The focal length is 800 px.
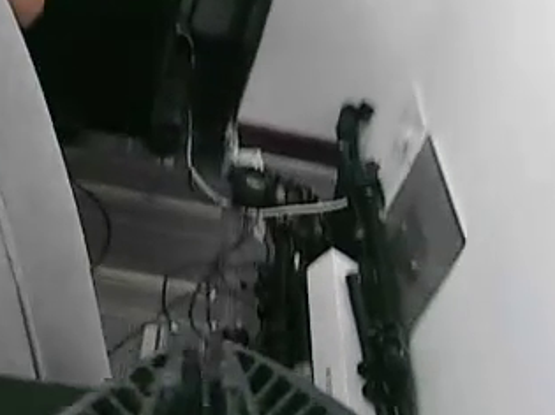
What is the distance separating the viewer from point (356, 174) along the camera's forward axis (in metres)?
1.564

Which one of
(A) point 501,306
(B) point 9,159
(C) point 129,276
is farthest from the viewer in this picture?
(C) point 129,276

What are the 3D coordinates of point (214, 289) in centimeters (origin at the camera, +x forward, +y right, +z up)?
(147.0, -11.8, -15.2)

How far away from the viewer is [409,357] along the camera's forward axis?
1.187 m

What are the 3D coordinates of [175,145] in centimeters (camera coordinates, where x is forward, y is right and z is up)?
(179.3, -23.0, 14.1)

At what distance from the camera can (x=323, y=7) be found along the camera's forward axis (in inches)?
67.36

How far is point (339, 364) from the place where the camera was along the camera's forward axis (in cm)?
117.6

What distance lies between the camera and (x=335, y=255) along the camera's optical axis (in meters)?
1.353

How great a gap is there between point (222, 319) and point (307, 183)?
0.443 metres

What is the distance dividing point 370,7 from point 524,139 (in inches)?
27.62

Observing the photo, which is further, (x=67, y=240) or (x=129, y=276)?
(x=129, y=276)

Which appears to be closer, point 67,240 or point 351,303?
point 67,240

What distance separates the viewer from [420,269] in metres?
1.285

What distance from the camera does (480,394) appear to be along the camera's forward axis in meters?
1.024

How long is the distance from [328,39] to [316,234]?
48.0cm

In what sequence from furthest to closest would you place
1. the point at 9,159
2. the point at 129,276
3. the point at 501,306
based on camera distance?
1. the point at 129,276
2. the point at 501,306
3. the point at 9,159

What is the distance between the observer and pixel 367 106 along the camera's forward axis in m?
1.706

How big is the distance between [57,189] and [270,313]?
90.2 centimetres

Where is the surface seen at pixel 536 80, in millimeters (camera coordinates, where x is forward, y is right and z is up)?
(1058, 338, 167)

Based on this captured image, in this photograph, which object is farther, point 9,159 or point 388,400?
point 388,400

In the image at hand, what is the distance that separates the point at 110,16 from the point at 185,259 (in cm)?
50.1

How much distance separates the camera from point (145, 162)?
5.647ft

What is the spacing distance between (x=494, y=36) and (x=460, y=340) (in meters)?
0.456
